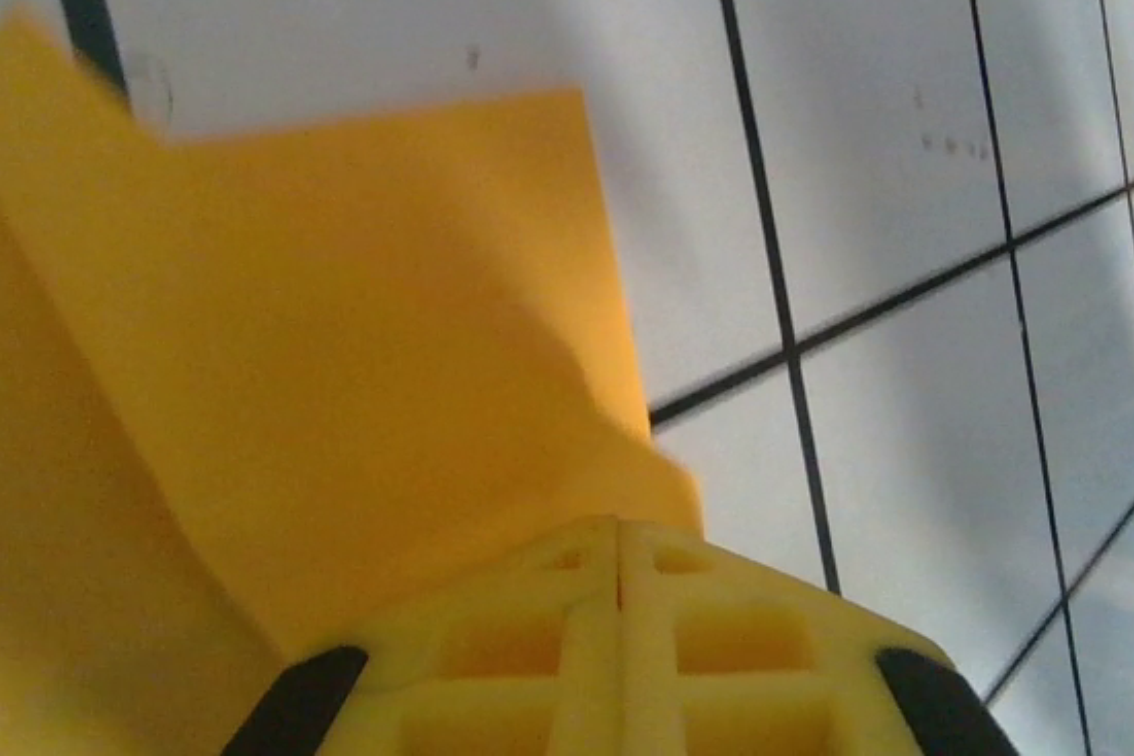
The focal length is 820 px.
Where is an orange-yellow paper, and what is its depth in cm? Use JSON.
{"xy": [346, 332], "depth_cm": 9.4}
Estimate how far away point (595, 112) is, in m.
0.122
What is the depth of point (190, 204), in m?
0.084
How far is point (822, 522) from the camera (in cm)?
15.3
